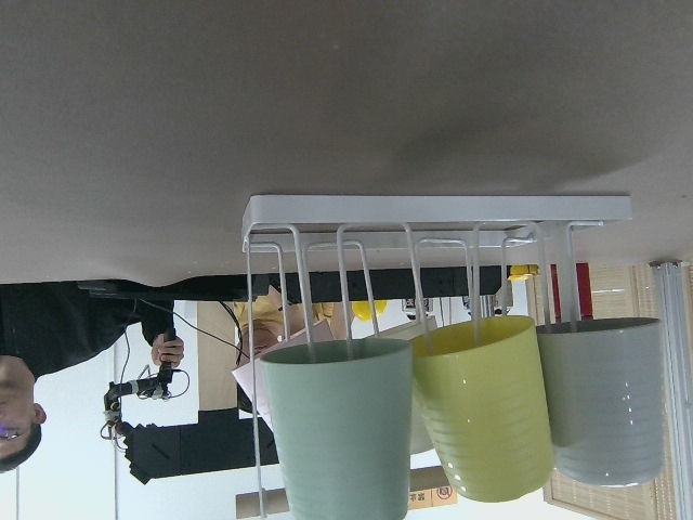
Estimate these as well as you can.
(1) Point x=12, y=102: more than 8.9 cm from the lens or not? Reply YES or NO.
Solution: YES
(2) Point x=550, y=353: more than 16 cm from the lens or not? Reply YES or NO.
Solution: YES
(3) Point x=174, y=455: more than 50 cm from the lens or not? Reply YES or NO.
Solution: YES
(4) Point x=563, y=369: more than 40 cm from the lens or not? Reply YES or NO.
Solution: NO
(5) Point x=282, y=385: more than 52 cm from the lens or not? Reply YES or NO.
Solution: NO
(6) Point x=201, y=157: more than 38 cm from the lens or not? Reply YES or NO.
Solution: NO
